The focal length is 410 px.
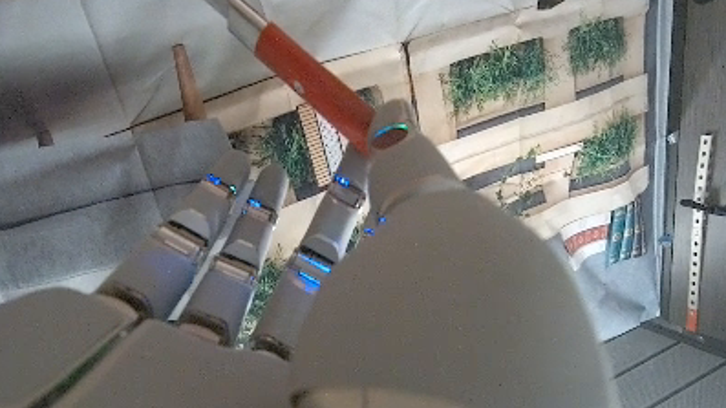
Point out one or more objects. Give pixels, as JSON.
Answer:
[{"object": "fork", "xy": [293, 64]}]

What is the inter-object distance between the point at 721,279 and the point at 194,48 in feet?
7.93

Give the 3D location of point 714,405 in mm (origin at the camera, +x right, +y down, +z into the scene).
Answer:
(1446, 776, 1705)

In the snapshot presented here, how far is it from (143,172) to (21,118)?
0.535 ft

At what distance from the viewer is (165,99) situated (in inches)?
24.22

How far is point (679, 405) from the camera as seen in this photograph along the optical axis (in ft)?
5.62

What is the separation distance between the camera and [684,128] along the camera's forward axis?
2070mm

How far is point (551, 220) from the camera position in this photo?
0.97m

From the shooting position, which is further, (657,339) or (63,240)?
(657,339)

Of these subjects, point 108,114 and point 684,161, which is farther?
point 684,161

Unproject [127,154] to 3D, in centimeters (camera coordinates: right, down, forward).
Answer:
(-35.5, -6.7, 59.8)

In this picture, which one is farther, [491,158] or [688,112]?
[688,112]

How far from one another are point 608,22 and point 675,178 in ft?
5.01

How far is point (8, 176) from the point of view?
0.54 metres

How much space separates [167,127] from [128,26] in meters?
0.13

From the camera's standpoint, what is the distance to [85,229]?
1.891 feet

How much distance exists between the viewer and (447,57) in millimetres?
805

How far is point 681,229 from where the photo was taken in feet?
6.92
